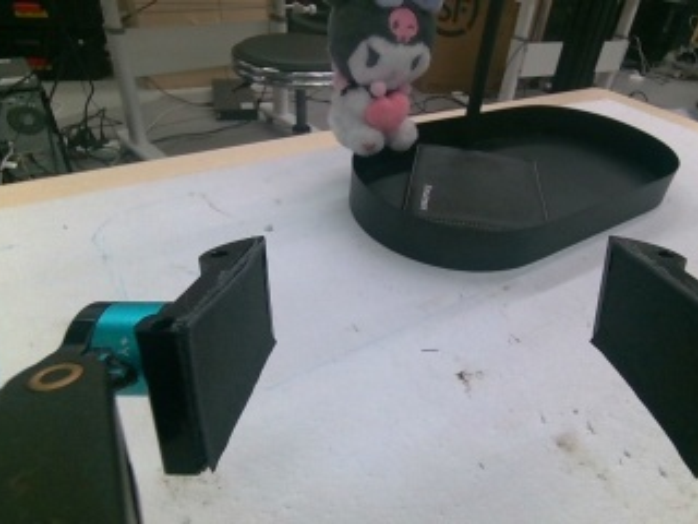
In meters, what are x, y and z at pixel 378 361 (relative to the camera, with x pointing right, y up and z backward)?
(0.014, -0.047, -0.222)

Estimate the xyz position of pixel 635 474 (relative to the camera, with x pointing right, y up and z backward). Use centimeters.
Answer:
(11.5, -8.5, -17.8)

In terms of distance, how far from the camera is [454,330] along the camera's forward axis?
0.24 m

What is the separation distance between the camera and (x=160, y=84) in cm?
229.6

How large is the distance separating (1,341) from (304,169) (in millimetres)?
220

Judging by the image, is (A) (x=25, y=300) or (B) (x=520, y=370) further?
(A) (x=25, y=300)

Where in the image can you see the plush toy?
(378, 70)

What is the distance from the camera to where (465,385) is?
8.35 inches

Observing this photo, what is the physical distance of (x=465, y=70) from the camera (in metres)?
2.63

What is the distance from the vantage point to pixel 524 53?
2.13 m

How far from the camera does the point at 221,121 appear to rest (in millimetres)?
2059

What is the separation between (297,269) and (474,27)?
8.693 ft

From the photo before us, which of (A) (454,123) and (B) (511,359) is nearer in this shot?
(B) (511,359)

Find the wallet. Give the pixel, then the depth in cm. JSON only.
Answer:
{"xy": [476, 186], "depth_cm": 33.3}

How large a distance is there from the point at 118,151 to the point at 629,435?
186.3 cm

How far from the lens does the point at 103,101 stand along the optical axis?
7.032ft

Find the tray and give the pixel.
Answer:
(605, 191)

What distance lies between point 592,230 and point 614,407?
146 millimetres

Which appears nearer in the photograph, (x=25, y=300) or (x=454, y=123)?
(x=25, y=300)

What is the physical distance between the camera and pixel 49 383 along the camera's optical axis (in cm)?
6.4
